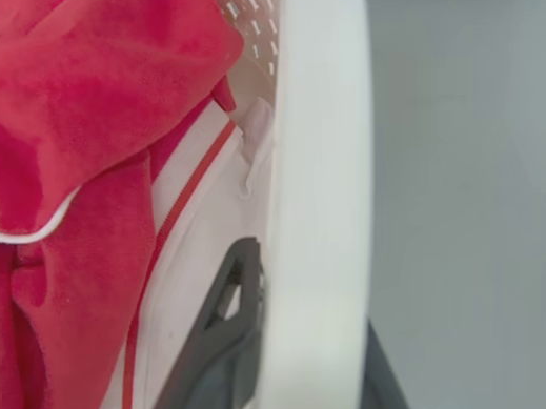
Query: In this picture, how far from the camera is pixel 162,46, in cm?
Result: It's roughly 13.8 cm from the lens.
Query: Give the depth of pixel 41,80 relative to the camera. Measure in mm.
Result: That's 127 mm.
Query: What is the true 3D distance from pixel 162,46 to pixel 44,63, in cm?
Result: They're about 3.0 cm apart.
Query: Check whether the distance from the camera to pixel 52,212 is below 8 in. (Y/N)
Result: Y.
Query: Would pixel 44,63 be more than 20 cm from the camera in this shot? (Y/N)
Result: N.
